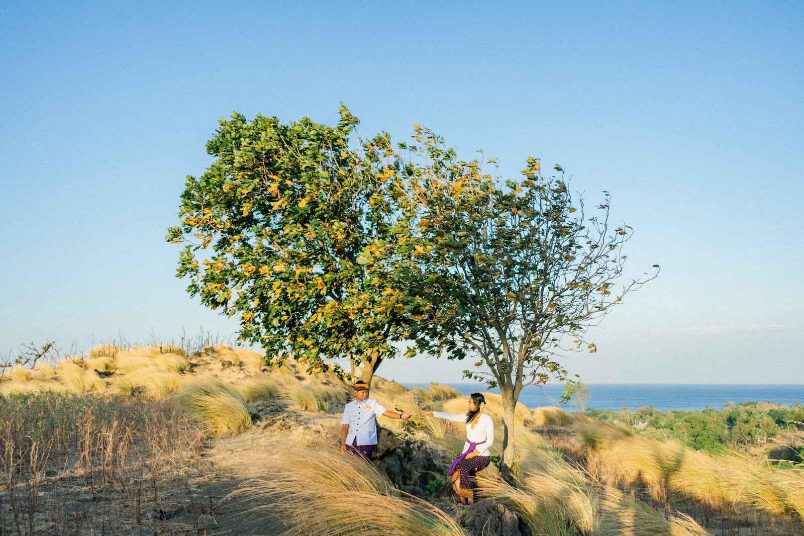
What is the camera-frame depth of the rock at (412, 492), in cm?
839.8
